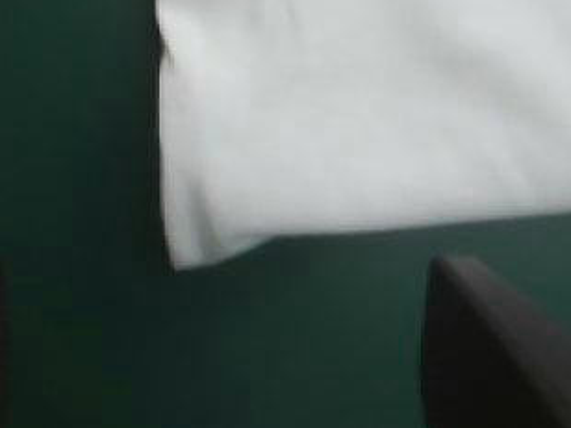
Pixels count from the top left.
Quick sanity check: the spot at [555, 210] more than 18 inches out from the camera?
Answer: no
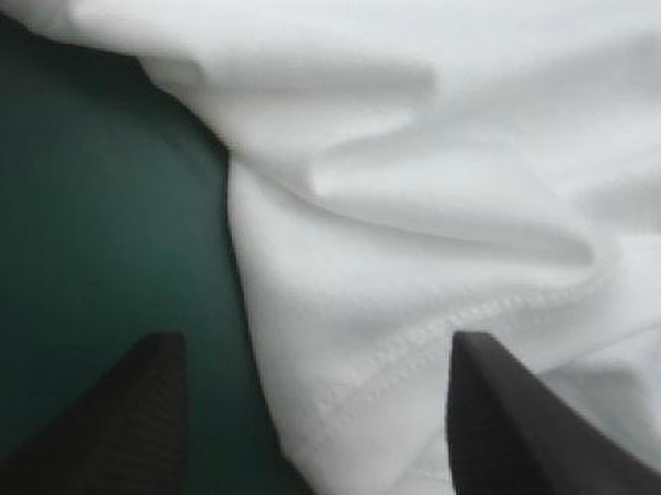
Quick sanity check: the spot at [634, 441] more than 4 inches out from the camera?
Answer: yes
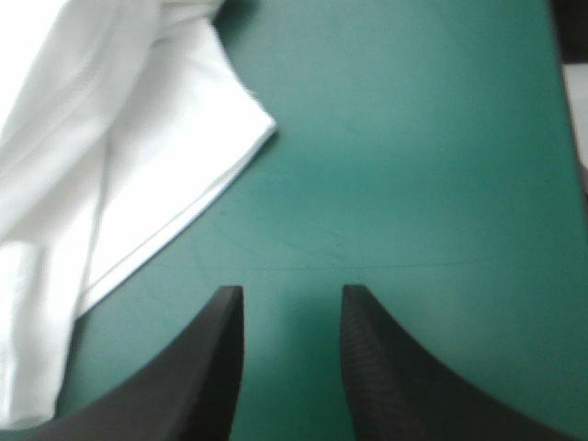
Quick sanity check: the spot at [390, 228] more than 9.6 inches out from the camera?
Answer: no
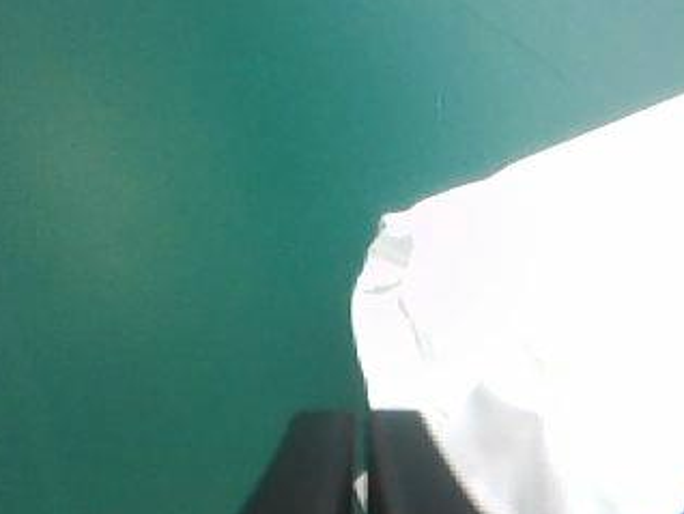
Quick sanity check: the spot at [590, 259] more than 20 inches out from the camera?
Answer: no
